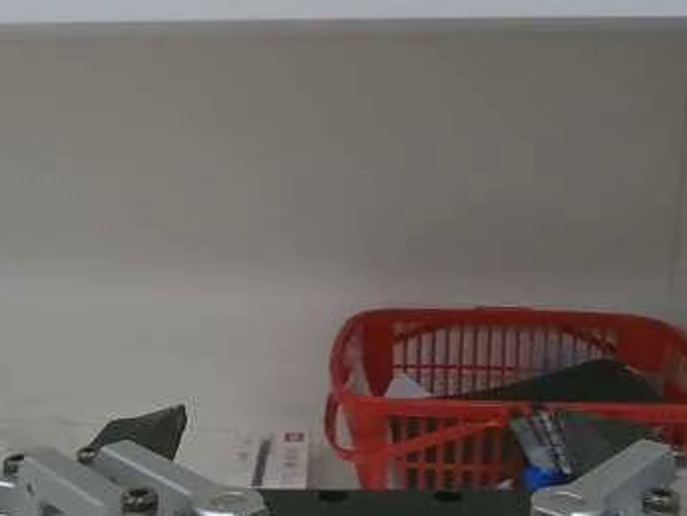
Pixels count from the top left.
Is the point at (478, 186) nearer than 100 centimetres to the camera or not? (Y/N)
Y
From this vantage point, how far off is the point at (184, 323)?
65.0 centimetres
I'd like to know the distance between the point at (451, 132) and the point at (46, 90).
32.1 centimetres
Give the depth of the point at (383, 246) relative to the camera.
62.0 centimetres
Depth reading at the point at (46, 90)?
61.2 centimetres
